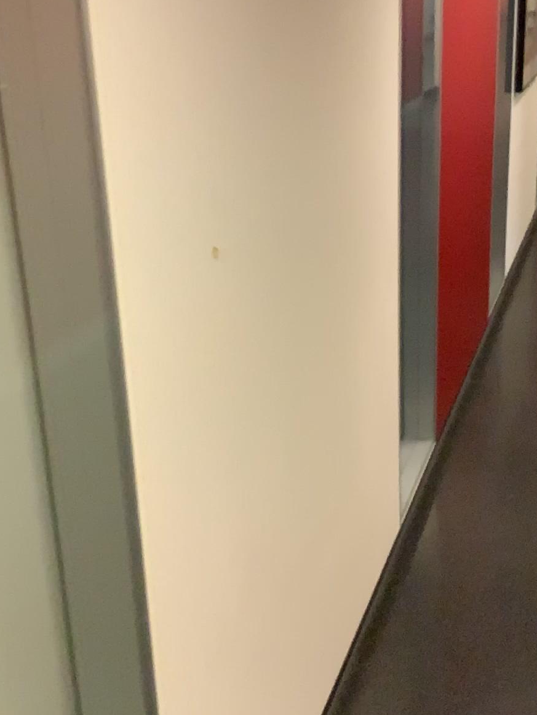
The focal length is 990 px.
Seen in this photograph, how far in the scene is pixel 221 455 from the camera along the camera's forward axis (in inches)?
50.6

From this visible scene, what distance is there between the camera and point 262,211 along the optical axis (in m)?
1.37

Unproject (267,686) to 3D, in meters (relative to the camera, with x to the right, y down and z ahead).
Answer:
(0.00, 0.50, 1.54)

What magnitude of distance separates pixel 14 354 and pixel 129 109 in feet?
0.89

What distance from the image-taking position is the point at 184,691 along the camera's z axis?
49.3 inches

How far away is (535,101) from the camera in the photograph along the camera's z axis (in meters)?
4.86

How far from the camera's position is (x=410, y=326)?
7.87 ft

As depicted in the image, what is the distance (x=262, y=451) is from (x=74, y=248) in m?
0.58

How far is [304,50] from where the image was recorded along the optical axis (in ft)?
4.81

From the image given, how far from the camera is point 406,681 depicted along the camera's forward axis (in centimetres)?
203

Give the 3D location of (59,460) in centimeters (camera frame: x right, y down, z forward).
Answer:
(-22, 11, 106)

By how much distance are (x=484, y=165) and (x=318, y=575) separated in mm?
1735

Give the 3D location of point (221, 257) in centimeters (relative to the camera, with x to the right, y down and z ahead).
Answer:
(-6, -13, 123)

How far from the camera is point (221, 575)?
1.33 meters

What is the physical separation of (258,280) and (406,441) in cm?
117

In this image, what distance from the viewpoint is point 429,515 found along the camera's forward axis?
2.62m
